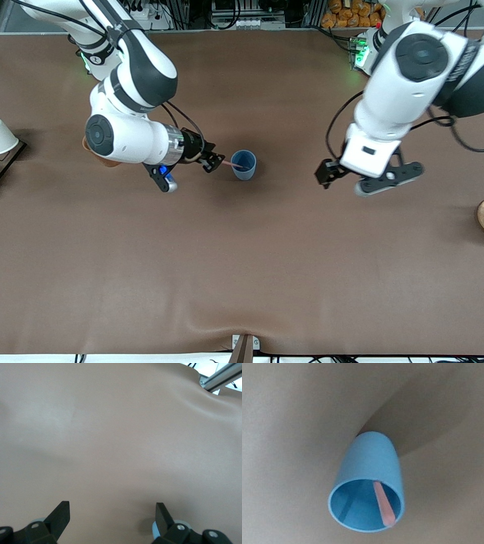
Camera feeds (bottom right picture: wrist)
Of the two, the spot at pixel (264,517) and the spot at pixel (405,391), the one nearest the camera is the spot at pixel (405,391).
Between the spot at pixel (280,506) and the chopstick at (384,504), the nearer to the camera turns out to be the chopstick at (384,504).
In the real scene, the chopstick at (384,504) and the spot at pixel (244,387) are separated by 8 in, point to point.
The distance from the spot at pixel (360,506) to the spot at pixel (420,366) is 6 in.
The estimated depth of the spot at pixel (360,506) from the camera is 14 in.
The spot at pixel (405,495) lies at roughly 18 in from the camera.
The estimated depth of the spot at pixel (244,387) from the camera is 14 in.
